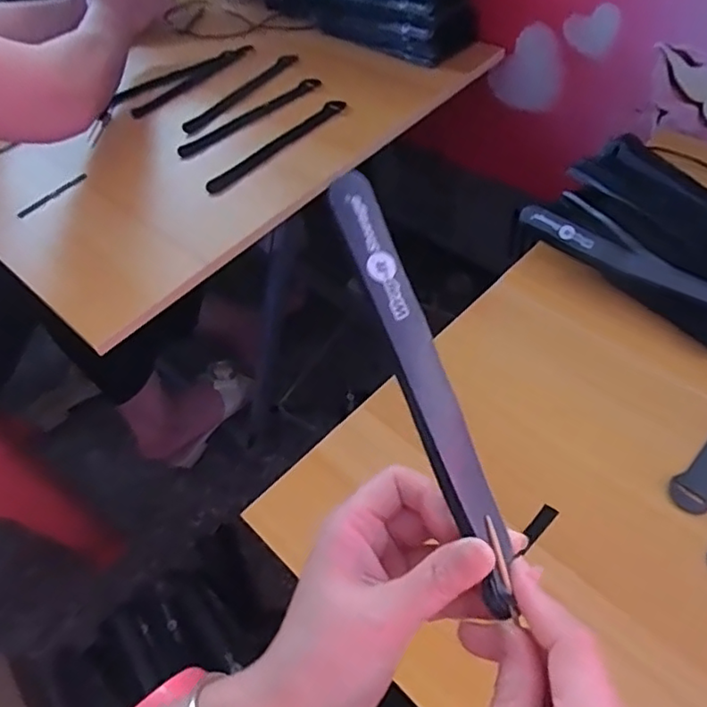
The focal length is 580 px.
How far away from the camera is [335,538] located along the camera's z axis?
0.265m

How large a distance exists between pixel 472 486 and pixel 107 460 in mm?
984

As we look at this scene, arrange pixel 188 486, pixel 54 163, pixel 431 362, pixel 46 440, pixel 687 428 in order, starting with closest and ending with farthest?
pixel 431 362
pixel 687 428
pixel 54 163
pixel 188 486
pixel 46 440

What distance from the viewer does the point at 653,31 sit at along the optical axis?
66.0 centimetres

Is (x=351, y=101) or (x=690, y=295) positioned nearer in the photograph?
(x=690, y=295)

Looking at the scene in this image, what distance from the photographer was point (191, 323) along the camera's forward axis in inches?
40.60

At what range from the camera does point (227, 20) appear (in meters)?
1.011

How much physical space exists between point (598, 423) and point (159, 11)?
1.008 metres

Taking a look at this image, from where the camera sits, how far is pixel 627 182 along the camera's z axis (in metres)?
0.561

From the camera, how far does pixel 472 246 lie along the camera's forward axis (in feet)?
3.768

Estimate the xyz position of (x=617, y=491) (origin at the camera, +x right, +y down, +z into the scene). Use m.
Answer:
(0.181, 0.095, 0.400)

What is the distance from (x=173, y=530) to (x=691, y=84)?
95.2cm

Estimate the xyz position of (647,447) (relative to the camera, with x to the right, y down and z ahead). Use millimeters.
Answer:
(210, 67, 416)

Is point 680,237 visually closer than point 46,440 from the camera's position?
Yes

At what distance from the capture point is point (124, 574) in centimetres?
94.1

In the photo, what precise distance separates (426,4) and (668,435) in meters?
0.625

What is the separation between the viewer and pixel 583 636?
0.210 meters

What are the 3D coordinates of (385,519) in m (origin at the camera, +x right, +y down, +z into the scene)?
(0.015, 0.077, 0.271)

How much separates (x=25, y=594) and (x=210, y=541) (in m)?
0.329

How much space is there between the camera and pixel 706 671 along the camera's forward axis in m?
0.326

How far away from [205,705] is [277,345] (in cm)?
73.0

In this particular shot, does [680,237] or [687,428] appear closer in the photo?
[687,428]

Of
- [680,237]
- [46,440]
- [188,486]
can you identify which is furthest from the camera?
[46,440]
